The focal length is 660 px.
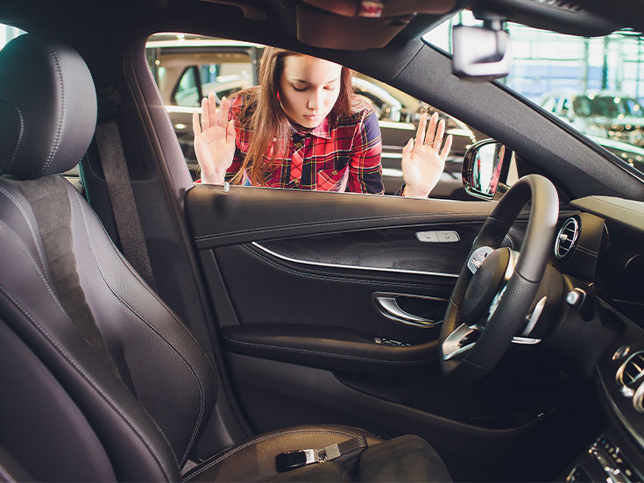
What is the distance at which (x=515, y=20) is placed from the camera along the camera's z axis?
125 cm

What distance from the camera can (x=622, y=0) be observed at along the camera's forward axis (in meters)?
0.62

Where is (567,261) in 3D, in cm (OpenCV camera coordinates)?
(57, 5, 150)

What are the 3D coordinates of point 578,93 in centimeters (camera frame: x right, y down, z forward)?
(139, -80, 353)

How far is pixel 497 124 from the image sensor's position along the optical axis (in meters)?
1.65

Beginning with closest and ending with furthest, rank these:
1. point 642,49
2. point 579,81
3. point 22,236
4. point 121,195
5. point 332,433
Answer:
point 642,49 < point 22,236 < point 332,433 < point 121,195 < point 579,81

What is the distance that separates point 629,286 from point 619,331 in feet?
0.32

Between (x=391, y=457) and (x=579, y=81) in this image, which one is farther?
(x=579, y=81)

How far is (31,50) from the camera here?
4.19 feet

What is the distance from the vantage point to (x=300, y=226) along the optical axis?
1959 millimetres

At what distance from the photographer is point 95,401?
121 centimetres

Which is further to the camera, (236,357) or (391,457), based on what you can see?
(236,357)

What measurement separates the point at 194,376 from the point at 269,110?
96 cm

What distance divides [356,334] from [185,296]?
51cm

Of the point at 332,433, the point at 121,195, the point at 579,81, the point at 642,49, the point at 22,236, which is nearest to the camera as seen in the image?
the point at 642,49

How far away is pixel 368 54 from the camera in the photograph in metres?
1.69

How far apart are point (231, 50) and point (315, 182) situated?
1.40 meters

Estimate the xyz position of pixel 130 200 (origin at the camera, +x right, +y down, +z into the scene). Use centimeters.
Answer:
(-54, -12, 190)

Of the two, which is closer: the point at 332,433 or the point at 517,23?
the point at 517,23

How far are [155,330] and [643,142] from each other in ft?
9.76

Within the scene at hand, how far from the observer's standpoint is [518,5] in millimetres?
1163

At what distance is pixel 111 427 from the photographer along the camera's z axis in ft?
4.04

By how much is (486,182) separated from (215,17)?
84 centimetres
